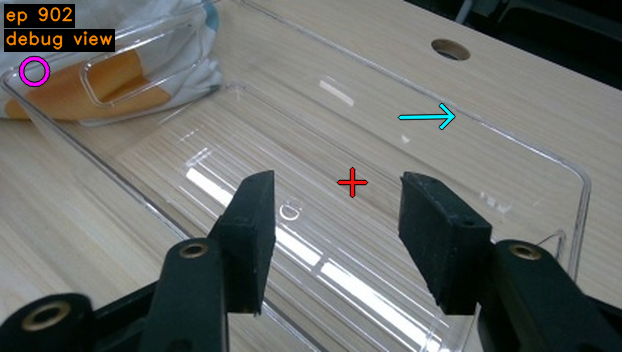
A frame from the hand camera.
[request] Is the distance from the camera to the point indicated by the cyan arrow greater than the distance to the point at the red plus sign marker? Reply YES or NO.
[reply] YES
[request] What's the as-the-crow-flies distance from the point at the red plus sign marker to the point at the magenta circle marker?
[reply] About 20.9 cm
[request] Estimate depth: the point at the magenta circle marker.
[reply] About 18.1 cm
